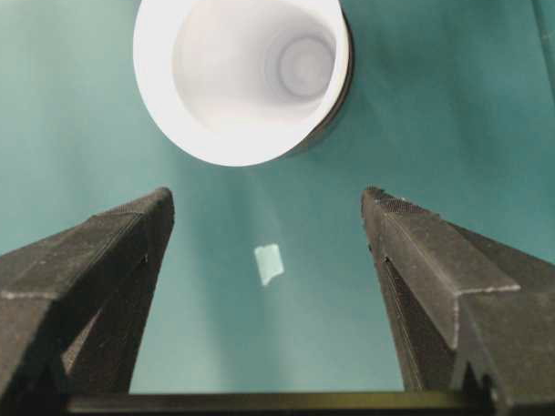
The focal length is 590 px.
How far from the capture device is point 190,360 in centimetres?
30.6

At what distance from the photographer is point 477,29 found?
0.28 meters

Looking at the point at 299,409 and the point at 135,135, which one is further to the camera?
the point at 135,135

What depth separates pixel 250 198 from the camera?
299mm

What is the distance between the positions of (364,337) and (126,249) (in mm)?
204

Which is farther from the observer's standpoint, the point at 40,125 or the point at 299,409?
the point at 40,125

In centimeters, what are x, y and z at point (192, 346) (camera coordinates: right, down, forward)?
(-4.4, 7.2, 30.5)

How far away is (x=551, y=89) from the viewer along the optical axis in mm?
281

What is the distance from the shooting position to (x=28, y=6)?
308 mm

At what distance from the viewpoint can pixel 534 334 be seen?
0.08 meters

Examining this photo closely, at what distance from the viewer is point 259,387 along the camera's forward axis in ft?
0.99

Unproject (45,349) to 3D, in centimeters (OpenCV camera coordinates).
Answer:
(-3.1, 1.9, 7.9)

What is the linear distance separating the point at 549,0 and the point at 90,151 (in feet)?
0.78

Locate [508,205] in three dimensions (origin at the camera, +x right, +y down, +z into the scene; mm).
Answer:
(111, -1, 285)

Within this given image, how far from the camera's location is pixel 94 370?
112 millimetres

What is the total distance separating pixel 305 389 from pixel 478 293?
0.23 m

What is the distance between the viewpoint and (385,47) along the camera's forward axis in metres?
0.29

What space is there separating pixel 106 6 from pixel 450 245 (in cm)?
25.7

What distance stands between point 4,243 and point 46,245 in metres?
0.23

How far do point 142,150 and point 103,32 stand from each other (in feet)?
0.21
